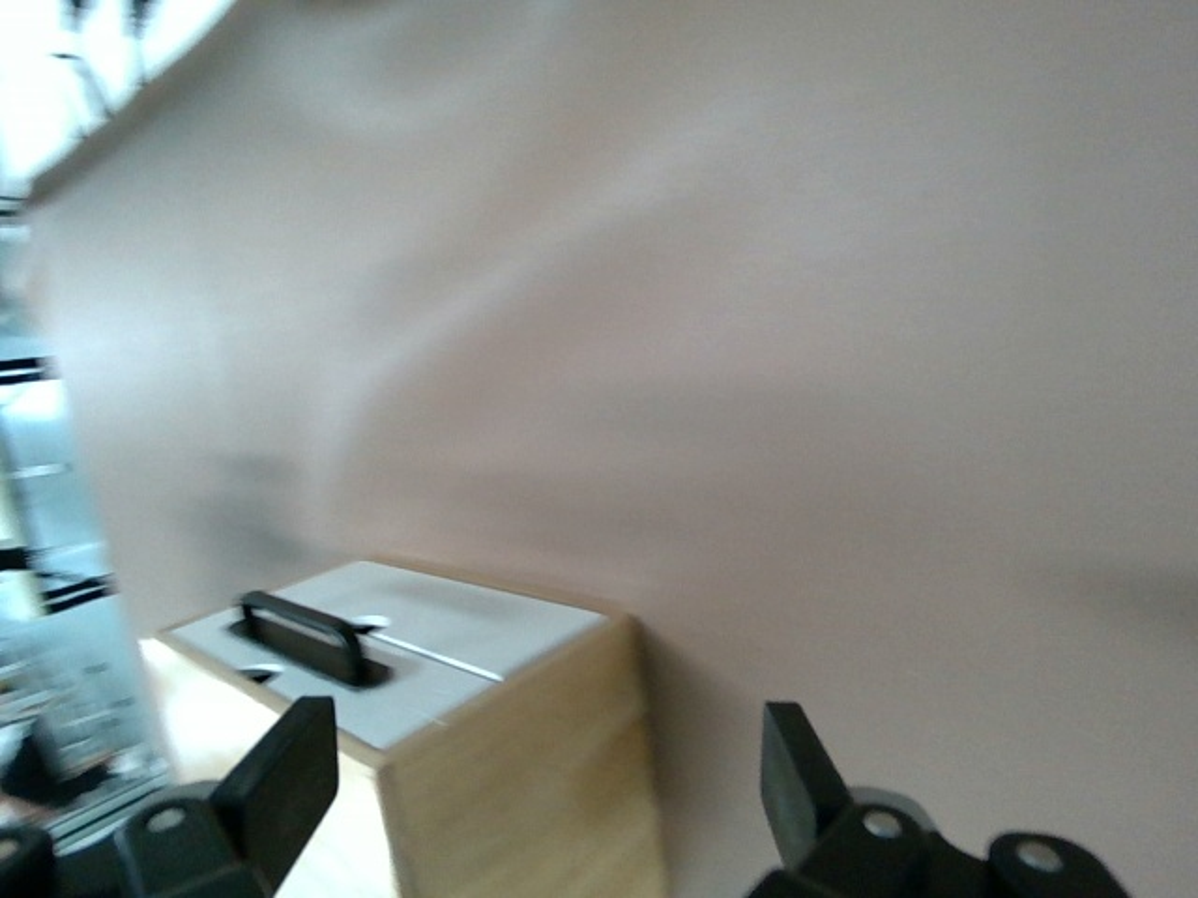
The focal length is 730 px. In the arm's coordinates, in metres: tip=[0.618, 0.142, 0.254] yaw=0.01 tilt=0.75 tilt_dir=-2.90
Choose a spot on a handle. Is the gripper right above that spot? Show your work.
Handle: at (302, 638)
Spot straight below the gripper: (932, 468)
Gap right in the picture ≈ -0.347 m
Gap up in the picture ≈ -0.153 m
Picture right, in the arm's axes = (cos(yaw), sin(yaw)) = (cos(0.01), sin(0.01)) = (1.000, 0.010)
Picture up, in the arm's axes = (-sin(yaw), cos(yaw)) = (-0.010, 1.000)
Move = gap right * picture right + gap up * picture up = -0.347 * (1.000, 0.010) + (-0.153) * (-0.010, 1.000) = (-0.345, -0.156) m
Target = tip + move = (0.618, 0.142) + (-0.345, -0.156) = (0.273, -0.014) m
Distance to move = sqrt((-0.345)^2 + (-0.156)^2) = 0.379 m
Lined up (within 0.02 m)? 0.379 >= 0.02, so no
